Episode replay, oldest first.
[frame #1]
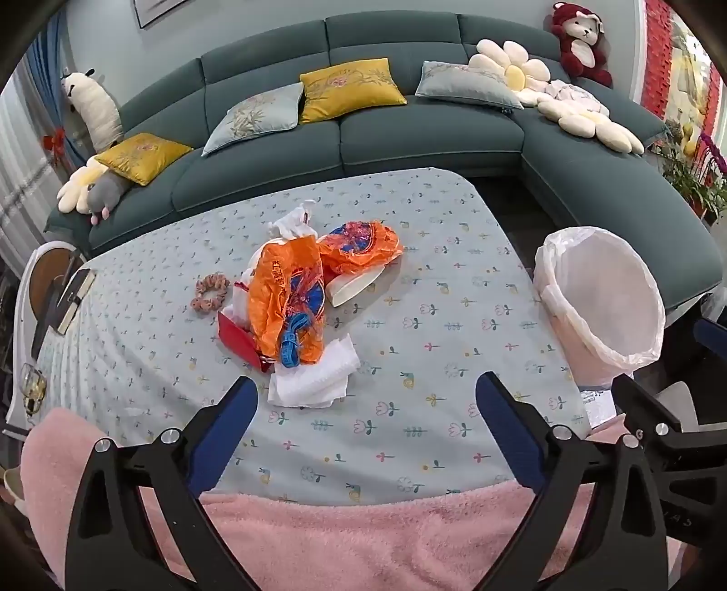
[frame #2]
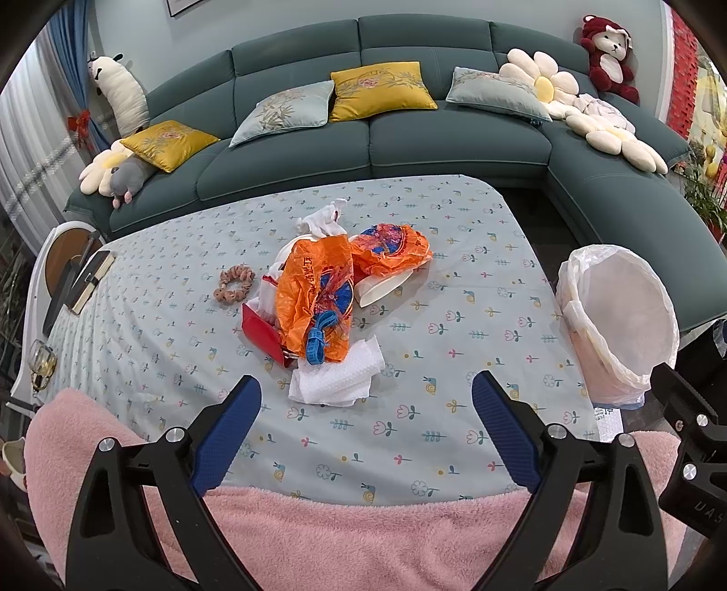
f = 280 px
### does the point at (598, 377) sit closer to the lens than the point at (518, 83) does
Yes

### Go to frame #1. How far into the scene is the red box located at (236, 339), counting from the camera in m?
0.321

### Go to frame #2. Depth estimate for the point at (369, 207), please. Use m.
0.501

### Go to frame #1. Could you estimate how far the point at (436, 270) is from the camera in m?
0.378

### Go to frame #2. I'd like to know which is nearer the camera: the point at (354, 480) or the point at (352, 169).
point at (354, 480)

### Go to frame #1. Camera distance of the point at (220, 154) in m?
0.907

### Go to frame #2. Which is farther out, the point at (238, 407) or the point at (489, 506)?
point at (489, 506)

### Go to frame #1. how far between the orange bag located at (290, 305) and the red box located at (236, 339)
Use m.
0.086

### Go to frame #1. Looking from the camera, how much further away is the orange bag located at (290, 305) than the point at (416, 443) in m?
0.068

